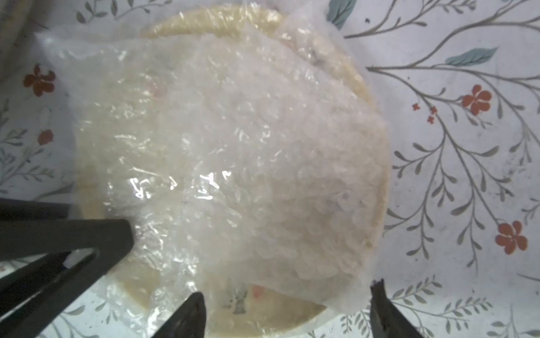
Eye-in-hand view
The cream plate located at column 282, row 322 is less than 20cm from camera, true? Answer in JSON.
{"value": true}
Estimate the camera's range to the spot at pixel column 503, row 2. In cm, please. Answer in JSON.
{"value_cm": 12.2}
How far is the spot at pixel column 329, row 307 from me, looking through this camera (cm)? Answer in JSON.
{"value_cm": 12.0}
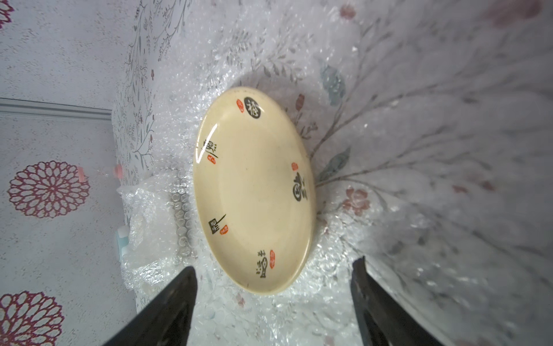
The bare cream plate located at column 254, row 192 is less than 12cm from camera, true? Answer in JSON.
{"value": false}
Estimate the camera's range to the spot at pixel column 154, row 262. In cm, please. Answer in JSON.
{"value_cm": 25.7}
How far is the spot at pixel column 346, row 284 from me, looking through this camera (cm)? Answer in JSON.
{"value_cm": 11.8}
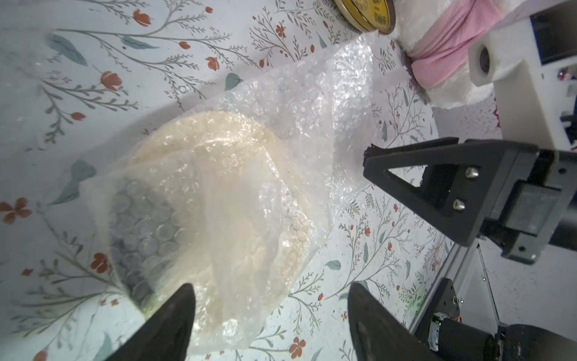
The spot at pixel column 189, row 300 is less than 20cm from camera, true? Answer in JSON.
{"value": true}
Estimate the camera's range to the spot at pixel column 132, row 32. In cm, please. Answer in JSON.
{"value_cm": 14.4}
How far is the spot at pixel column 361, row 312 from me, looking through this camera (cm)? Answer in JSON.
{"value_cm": 8.8}
